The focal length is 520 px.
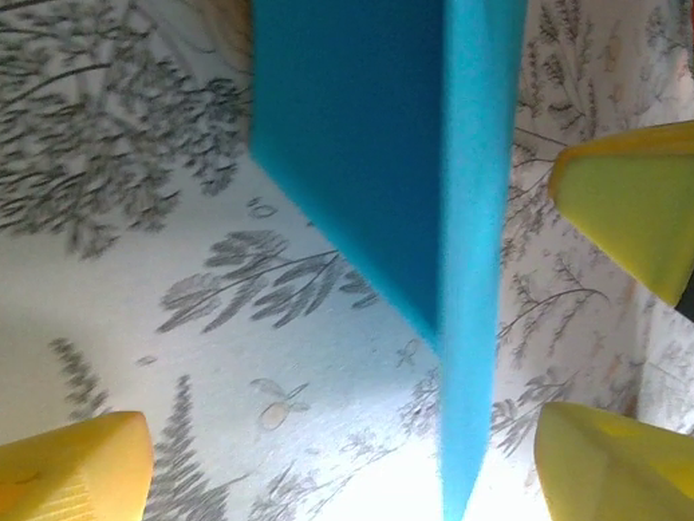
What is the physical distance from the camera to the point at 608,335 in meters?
0.289

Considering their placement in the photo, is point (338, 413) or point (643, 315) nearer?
point (338, 413)

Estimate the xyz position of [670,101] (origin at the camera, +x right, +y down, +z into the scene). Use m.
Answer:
(0.163, -0.080, 0.262)

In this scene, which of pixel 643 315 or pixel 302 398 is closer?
pixel 302 398

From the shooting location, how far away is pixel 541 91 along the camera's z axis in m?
0.179

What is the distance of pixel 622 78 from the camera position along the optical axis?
0.716ft

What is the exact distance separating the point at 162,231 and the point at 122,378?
0.031 meters

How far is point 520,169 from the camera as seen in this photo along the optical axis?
0.183 metres

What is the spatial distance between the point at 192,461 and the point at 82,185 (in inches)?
2.70

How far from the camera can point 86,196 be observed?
0.294 ft

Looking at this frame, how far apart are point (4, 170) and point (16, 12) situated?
2.4cm

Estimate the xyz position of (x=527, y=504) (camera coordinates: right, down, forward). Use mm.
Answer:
(92, 125, 273)

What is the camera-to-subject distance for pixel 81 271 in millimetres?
93

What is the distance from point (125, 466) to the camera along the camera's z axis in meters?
0.085

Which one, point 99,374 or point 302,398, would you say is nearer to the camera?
point 99,374

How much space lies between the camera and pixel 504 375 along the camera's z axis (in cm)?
21.7

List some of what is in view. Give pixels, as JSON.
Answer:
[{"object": "sheet", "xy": [355, 93]}]
